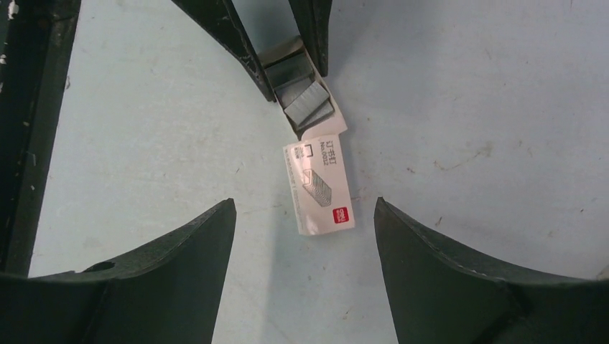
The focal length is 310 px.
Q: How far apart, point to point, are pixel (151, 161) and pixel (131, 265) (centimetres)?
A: 13.0 cm
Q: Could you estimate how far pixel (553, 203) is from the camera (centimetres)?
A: 20.2 cm
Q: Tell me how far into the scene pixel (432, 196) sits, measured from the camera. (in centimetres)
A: 19.7 cm
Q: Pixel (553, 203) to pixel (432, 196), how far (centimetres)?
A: 8.2 cm
